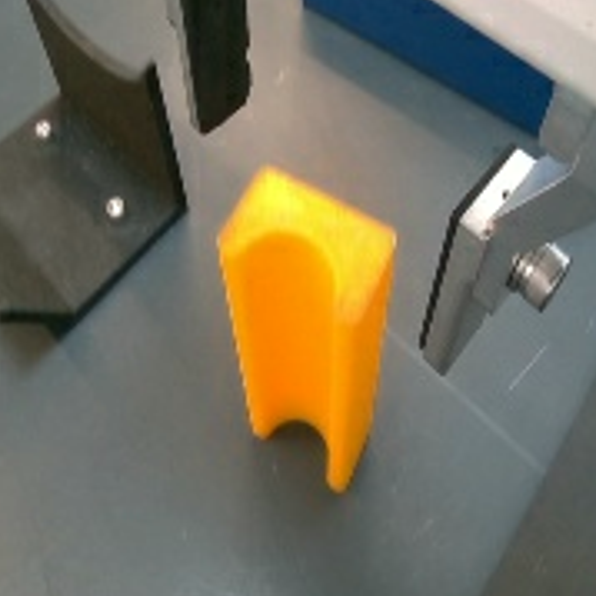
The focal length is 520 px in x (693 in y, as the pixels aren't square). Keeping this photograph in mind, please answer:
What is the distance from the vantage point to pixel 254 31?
0.371 m

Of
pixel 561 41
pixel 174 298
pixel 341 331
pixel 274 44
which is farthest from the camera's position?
pixel 274 44

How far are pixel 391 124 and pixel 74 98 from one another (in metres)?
0.198

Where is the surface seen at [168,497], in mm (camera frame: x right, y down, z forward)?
(-57, 65, 225)

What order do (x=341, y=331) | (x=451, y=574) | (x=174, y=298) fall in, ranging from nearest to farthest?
(x=341, y=331) → (x=451, y=574) → (x=174, y=298)

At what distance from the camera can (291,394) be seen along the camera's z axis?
218 millimetres

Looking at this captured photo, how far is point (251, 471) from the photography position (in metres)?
0.229

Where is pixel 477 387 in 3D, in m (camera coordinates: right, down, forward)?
(0.084, 0.032, 0.242)

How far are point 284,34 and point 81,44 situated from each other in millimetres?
145

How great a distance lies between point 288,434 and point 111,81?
16.2 cm

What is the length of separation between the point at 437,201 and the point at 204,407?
15.5 cm

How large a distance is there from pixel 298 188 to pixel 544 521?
0.136 metres

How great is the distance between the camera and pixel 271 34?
36.9 centimetres

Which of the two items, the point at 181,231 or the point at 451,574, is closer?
the point at 451,574

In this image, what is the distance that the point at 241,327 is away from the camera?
0.590 ft

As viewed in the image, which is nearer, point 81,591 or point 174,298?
point 81,591

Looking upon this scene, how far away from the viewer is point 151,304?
270mm

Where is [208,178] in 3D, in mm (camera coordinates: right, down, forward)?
(-53, -53, 309)

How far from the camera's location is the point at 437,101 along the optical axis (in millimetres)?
331

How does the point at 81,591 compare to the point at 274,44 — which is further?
the point at 274,44

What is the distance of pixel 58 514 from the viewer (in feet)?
0.734

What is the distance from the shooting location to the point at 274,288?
17.1 centimetres

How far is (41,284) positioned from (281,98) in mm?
169
